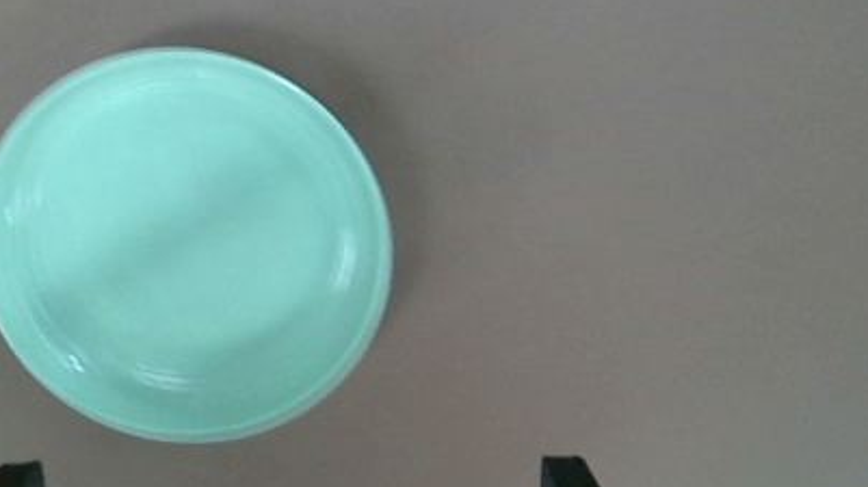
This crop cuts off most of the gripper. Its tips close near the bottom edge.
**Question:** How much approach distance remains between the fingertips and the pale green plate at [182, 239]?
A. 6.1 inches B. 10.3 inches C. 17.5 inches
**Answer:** B

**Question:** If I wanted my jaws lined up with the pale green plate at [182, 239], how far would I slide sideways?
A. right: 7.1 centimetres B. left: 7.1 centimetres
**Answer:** B

